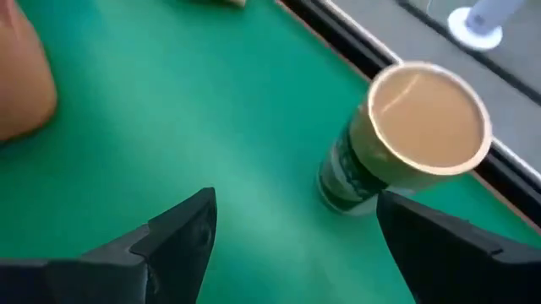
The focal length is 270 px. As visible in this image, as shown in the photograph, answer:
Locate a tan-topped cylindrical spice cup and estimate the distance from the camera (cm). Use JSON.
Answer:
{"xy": [406, 134], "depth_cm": 13.0}

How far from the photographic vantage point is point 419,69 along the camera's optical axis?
0.13 metres

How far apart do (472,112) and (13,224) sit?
0.966 feet

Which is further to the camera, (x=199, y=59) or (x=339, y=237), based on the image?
(x=199, y=59)

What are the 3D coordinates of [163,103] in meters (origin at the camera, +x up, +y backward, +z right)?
(0.044, -0.237, -0.098)

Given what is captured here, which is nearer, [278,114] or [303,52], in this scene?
[278,114]

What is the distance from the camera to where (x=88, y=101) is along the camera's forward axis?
233 millimetres

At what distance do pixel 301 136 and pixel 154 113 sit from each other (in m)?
0.13

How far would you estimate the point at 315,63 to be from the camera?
0.875ft

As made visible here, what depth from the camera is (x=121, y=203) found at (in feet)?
0.67

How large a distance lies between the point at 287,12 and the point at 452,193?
23.7 centimetres

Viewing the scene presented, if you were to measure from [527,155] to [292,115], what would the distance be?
0.746 feet

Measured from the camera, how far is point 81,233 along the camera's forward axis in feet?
0.63

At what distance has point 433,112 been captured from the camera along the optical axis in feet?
0.43

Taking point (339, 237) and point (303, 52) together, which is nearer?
point (339, 237)

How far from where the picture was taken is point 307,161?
22.8 centimetres

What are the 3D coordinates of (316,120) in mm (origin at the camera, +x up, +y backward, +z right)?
(30, -243, 37)

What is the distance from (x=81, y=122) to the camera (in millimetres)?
225
